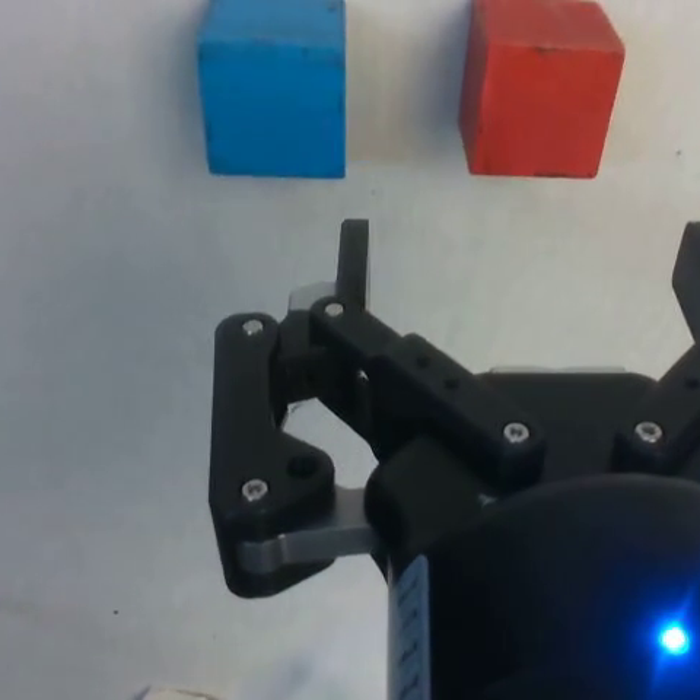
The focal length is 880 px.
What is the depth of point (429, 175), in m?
0.385
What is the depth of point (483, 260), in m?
0.414
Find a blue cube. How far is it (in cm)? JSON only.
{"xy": [273, 86], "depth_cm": 30.4}
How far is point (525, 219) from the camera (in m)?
0.401
